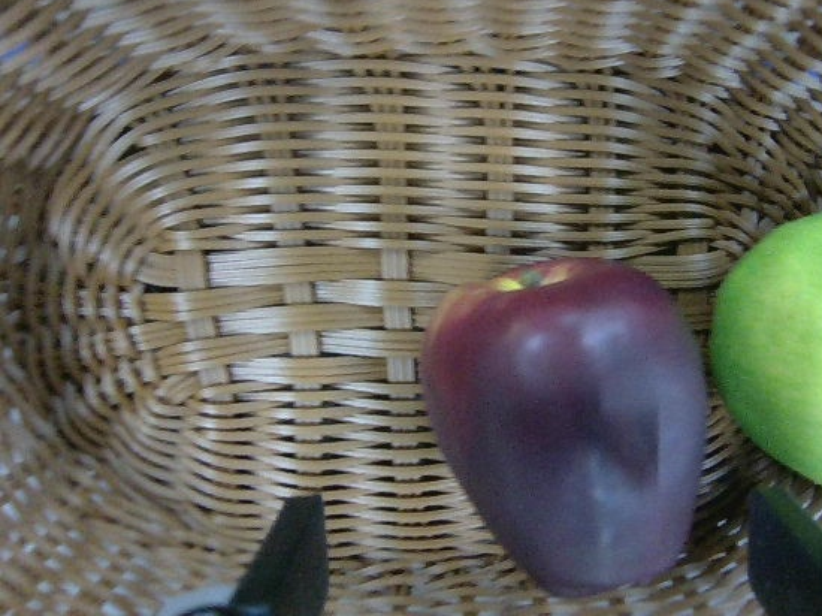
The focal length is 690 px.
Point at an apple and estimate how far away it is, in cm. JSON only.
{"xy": [562, 365], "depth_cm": 15.8}
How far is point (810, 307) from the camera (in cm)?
18.3
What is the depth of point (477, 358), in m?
0.164
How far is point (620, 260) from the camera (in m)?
0.230
